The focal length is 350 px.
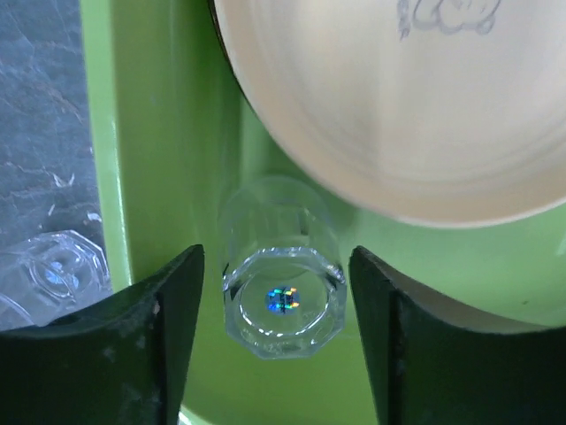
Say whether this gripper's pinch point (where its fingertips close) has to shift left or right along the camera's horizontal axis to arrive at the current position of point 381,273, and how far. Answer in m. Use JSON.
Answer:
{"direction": "right", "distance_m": 0.034}

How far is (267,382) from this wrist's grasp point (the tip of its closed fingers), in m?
0.063

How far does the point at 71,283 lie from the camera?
206mm

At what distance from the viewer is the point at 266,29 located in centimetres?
13.8

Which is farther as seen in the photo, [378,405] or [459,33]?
[459,33]

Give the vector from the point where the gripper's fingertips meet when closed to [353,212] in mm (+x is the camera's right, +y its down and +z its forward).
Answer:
(42, -18, 42)

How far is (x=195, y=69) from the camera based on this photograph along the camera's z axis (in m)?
0.142

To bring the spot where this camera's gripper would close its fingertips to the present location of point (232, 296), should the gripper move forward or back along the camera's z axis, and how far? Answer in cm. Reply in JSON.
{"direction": "back", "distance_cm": 2.4}

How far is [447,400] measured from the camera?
0.068m

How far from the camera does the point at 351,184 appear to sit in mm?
148

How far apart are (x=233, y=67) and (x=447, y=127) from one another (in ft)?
0.335

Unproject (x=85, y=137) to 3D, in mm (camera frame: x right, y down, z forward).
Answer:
(-103, -39, 180)

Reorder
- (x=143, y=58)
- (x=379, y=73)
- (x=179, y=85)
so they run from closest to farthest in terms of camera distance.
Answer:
1. (x=143, y=58)
2. (x=179, y=85)
3. (x=379, y=73)

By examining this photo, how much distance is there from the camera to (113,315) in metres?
0.080

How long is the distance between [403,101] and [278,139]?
0.064 metres

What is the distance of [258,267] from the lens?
0.399 feet

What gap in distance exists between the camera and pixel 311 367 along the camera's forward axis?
177 mm

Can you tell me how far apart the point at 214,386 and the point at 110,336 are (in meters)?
0.096

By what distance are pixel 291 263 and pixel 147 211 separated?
55 millimetres

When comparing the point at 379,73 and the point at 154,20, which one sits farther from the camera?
the point at 379,73

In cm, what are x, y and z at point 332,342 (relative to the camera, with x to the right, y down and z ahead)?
(2.8, 7.3, 19.4)

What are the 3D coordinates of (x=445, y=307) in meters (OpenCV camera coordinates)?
(0.040, 0.023, 0.083)

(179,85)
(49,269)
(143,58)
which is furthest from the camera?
(49,269)

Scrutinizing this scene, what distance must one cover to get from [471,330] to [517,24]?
0.151 meters

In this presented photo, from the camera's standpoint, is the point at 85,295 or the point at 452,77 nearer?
the point at 452,77

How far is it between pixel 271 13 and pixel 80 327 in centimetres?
12.9

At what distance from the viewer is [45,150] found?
0.181m
